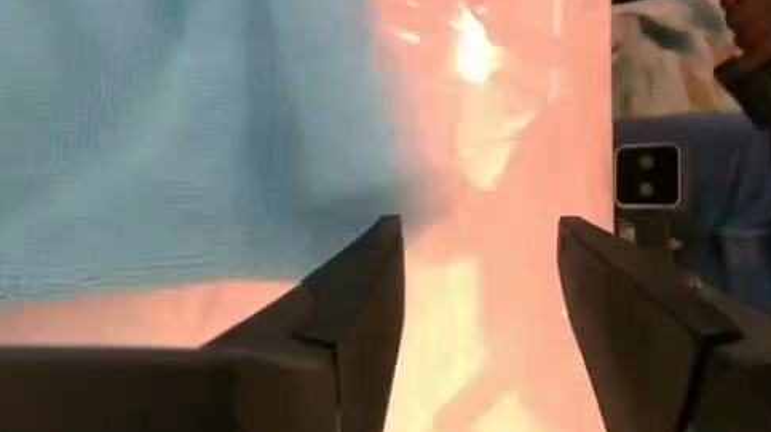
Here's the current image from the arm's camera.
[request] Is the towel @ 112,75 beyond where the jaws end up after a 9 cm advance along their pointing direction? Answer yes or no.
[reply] no
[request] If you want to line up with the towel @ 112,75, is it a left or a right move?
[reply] left
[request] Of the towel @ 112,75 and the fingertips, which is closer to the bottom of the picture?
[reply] the fingertips
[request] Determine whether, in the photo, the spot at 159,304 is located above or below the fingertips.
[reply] below
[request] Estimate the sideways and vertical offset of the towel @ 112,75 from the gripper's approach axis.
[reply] left: 9.8 cm, then up: 2.9 cm
